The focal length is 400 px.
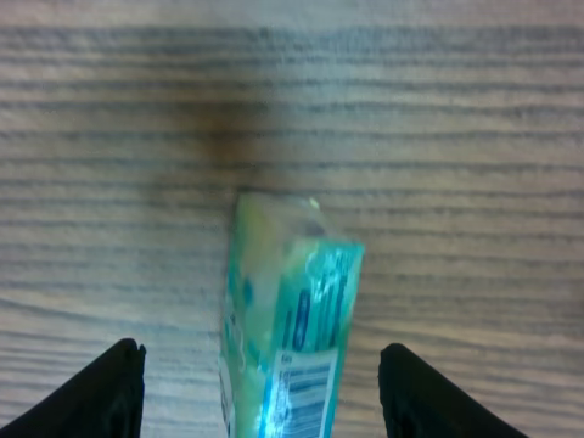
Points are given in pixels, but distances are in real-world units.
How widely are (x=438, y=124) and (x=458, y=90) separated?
0.01 meters

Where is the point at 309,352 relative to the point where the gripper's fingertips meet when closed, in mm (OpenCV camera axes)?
(9, -6, -10)

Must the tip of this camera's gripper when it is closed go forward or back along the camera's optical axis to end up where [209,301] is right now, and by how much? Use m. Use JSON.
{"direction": "forward", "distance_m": 0.048}

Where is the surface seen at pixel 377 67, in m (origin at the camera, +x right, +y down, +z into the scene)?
(0.028, -0.049, 0.129)

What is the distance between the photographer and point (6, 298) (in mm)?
133

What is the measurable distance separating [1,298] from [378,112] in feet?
0.48

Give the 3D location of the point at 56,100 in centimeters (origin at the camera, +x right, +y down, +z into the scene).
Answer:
(-7.4, -3.7, 11.9)

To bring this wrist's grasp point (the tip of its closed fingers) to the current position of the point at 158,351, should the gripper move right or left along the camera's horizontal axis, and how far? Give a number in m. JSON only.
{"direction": "left", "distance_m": 0.045}

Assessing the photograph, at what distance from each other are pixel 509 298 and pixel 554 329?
0.03 meters

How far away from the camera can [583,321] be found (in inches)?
6.53

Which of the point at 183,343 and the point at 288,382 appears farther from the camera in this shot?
the point at 183,343

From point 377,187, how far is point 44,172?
112 millimetres

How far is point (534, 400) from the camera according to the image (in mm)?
174

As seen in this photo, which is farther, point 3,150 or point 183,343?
point 183,343

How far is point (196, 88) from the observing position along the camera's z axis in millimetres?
123

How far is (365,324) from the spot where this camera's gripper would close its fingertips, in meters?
0.07

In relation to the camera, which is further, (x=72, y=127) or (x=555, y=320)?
(x=555, y=320)

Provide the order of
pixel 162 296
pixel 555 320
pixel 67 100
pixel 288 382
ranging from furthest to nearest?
pixel 555 320 > pixel 162 296 > pixel 67 100 > pixel 288 382

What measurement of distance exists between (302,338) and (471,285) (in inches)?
3.84

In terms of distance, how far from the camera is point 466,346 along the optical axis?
0.531 feet

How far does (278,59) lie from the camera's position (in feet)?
0.41

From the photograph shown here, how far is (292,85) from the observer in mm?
127

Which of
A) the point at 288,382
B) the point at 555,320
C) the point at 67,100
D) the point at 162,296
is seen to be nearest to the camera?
the point at 288,382

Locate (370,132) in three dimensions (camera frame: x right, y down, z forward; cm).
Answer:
(2.6, -2.9, 13.4)

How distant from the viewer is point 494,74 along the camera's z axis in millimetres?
135

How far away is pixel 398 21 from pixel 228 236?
0.09 metres

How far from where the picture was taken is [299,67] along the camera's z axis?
0.13 metres
